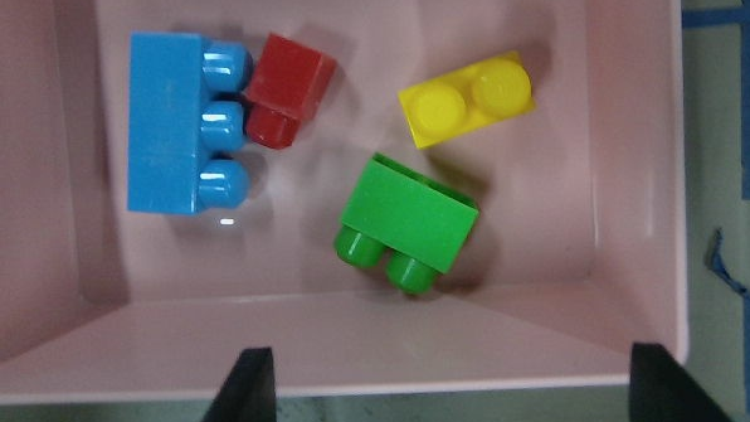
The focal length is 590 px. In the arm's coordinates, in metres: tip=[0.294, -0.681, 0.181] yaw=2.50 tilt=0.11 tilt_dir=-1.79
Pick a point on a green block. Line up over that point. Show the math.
Green block: at (398, 209)
Going straight down, the gripper lands at: (442, 256)
Offset right in the picture: about -0.022 m
Offset up in the picture: about 0.025 m
Picture right, in the arm's axes = (cos(yaw), sin(yaw)) = (cos(2.50), sin(2.50)) = (-0.801, 0.598)
Picture up, in the arm's axes = (-sin(yaw), cos(yaw)) = (-0.598, -0.801)
Move = offset right * picture right + offset up * picture up = -0.022 * (-0.801, 0.598) + 0.025 * (-0.598, -0.801) = (0.003, -0.033) m
Goal = tip + move = (0.294, -0.681) + (0.003, -0.033) = (0.297, -0.714) m
Distance to move = sqrt(0.003^2 + (-0.033)^2) = 0.033 m
Lined up before the move (within 0.02 m)? 0.033 >= 0.02, so no
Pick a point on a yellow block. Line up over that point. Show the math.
Yellow block: at (459, 102)
Going straight down, the gripper lands at: (442, 256)
Offset right in the picture: about 0.010 m
Offset up in the picture: about 0.077 m
Picture right, in the arm's axes = (cos(yaw), sin(yaw)) = (cos(2.50), sin(2.50)) = (-0.801, 0.598)
Picture up, in the arm's axes = (-sin(yaw), cos(yaw)) = (-0.598, -0.801)
Move = offset right * picture right + offset up * picture up = 0.010 * (-0.801, 0.598) + 0.077 * (-0.598, -0.801) = (-0.054, -0.056) m
Goal = tip + move = (0.294, -0.681) + (-0.054, -0.056) = (0.240, -0.737) m
Distance to move = sqrt((-0.054)^2 + (-0.056)^2) = 0.078 m
Lined up before the move (within 0.02 m)? 0.078 >= 0.02, so no
